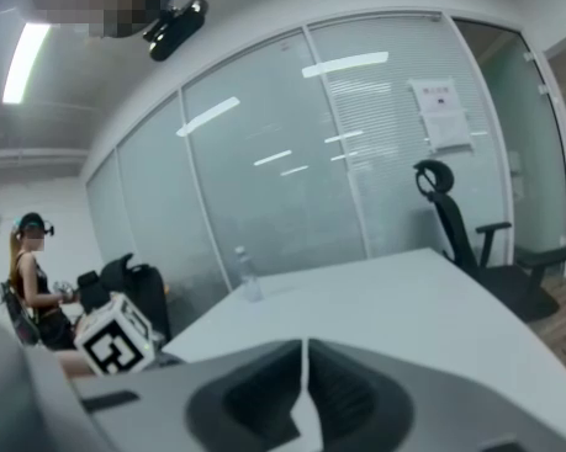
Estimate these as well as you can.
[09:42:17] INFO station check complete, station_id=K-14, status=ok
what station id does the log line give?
k-14

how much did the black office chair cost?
i can't tell its price from a photo.

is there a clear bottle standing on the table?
yes, there is

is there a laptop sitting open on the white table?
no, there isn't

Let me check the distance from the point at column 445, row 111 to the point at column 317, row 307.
53.1 in.

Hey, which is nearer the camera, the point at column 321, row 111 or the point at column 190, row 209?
The point at column 321, row 111.

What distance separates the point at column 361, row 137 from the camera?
39.5 in.

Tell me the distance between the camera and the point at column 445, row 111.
31.7 in.

